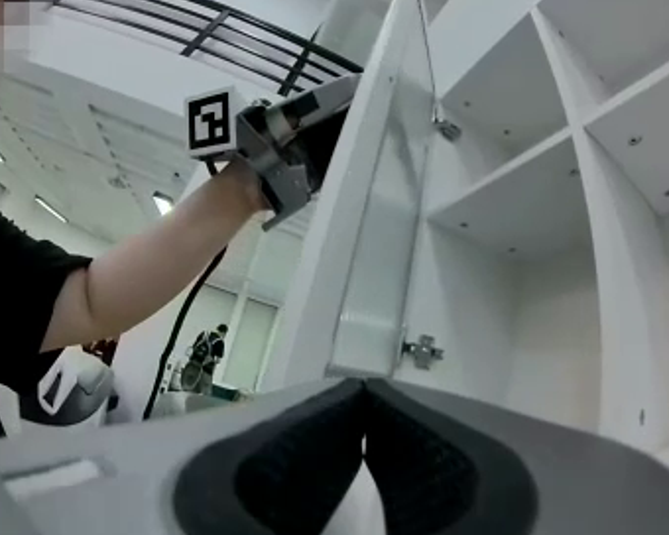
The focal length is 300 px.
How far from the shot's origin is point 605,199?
0.198m

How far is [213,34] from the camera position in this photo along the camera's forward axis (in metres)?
1.878

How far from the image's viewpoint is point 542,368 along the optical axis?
1.391 feet

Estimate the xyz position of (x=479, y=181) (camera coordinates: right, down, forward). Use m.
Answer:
(0.197, -0.115, 0.365)

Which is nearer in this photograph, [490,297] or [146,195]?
[490,297]

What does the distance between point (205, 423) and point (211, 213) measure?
27.4 centimetres

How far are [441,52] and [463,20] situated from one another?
8.62 inches

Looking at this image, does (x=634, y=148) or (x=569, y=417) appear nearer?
(x=634, y=148)

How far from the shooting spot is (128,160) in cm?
263.1

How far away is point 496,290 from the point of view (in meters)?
0.501

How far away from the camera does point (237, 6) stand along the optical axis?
229.2 centimetres

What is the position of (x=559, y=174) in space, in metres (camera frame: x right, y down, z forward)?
(0.274, -0.109, 0.290)

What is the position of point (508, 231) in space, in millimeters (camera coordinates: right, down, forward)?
(288, -56, 440)

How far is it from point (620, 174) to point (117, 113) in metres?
2.986

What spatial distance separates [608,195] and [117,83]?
227.7 cm

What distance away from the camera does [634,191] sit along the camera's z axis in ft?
0.808

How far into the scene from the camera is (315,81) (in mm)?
2166

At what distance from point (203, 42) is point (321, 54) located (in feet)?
3.261

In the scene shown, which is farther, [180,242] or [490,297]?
[490,297]

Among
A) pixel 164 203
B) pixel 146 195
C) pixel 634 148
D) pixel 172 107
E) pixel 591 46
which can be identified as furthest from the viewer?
pixel 146 195

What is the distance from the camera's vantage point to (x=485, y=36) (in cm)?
93.9

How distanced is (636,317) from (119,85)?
7.609 feet

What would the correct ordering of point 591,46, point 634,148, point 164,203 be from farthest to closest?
1. point 164,203
2. point 591,46
3. point 634,148
